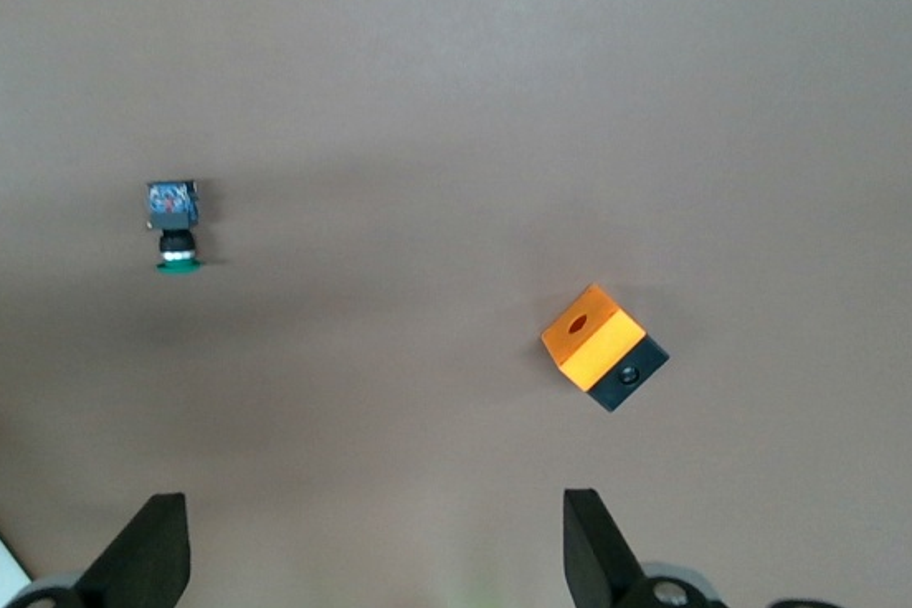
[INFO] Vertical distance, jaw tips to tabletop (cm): 42.2
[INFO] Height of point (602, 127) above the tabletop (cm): 0.0
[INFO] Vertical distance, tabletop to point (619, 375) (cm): 7.6
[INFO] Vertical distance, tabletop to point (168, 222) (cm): 2.8
